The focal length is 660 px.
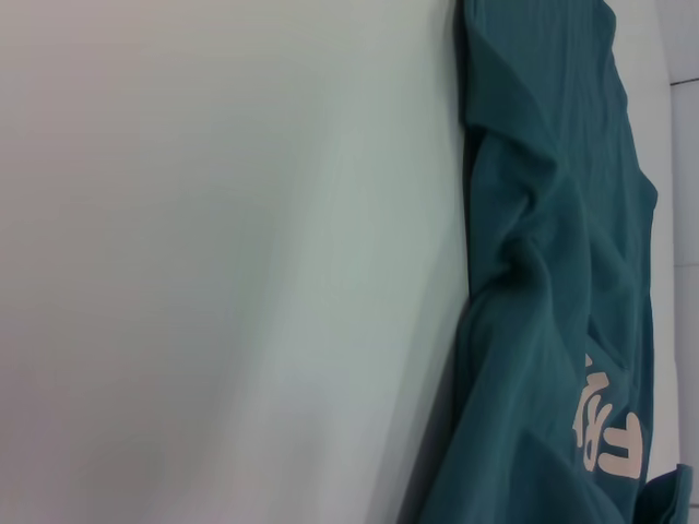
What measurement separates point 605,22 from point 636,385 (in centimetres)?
33.6

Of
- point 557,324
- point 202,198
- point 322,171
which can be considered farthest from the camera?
point 557,324

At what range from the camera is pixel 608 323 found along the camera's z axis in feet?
1.690

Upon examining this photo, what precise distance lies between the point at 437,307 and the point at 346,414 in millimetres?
78

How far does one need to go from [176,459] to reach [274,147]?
0.268 ft

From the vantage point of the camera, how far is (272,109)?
17.5 centimetres

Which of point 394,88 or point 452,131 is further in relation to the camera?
point 452,131

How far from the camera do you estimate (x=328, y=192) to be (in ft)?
0.644

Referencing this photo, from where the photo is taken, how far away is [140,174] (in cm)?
13.5

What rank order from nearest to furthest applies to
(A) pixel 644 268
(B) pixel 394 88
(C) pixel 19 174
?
(C) pixel 19 174 < (B) pixel 394 88 < (A) pixel 644 268

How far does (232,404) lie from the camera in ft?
0.503

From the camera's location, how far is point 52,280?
117 millimetres

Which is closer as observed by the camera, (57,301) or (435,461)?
(57,301)

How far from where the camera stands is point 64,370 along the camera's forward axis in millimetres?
118

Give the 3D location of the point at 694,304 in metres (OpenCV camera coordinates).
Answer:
(0.557, 0.060, 1.065)

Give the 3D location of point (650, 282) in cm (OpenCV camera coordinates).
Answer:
(34.0, 1.8, 74.2)

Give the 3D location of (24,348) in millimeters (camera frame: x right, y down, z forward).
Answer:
(-53, 14, 112)

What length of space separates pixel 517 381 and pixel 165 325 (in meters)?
0.163

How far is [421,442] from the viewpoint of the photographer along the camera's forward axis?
9.29 inches

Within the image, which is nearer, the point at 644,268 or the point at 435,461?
the point at 435,461

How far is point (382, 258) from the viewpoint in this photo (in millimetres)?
223

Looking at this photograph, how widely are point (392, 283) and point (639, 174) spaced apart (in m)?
0.643

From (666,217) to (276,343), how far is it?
1036 millimetres
